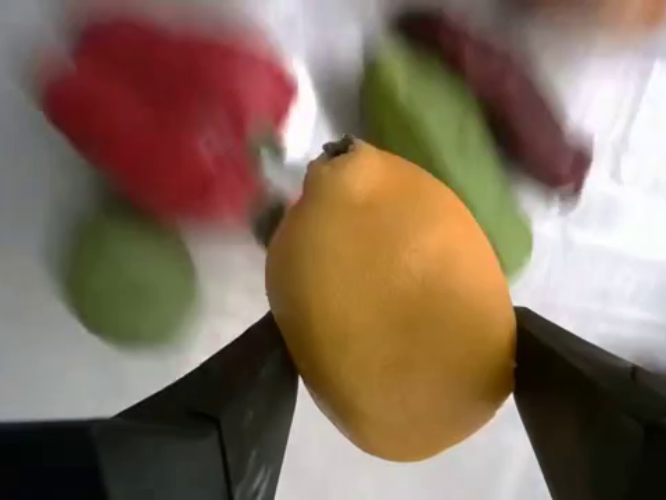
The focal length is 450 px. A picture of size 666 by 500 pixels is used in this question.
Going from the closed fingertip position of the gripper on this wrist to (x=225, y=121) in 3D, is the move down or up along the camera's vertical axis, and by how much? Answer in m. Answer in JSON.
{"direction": "up", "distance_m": 0.056}

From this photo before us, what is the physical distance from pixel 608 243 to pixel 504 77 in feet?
0.543

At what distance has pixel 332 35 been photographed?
0.197 m

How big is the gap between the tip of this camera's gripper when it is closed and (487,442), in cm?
23.8

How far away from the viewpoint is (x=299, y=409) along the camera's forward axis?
23.9 centimetres

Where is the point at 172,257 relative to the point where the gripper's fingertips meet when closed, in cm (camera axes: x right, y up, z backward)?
(-7.2, 1.6, -5.3)

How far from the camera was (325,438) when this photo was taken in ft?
0.821

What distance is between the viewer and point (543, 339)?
0.085 m

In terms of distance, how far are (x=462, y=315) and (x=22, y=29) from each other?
0.576 ft

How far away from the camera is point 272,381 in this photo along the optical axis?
0.276 ft

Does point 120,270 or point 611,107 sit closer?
point 120,270

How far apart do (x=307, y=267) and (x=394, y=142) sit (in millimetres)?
114

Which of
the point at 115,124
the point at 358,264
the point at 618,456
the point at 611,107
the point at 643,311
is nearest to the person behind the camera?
the point at 618,456

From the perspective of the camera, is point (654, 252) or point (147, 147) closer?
point (147, 147)

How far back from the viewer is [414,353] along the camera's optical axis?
0.289ft

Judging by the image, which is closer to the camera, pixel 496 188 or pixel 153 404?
pixel 153 404

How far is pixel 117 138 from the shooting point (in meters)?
0.134

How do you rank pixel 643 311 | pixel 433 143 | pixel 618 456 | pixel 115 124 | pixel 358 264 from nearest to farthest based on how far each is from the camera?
pixel 618 456, pixel 358 264, pixel 115 124, pixel 433 143, pixel 643 311

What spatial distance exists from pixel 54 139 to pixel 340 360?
5.80 inches

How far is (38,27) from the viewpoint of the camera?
0.162 m

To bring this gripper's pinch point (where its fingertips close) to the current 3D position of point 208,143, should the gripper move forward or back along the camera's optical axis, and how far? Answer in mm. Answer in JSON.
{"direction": "forward", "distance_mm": 25}

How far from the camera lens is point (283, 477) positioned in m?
0.247

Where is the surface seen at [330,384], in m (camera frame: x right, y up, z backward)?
(0.000, -0.027, -0.091)

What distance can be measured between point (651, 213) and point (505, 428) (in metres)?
0.181

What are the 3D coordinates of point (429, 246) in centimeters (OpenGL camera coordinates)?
(1.9, 0.1, -8.6)

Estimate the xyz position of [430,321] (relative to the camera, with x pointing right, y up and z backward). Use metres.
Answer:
(0.019, -0.014, -0.087)

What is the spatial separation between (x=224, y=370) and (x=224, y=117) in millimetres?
83
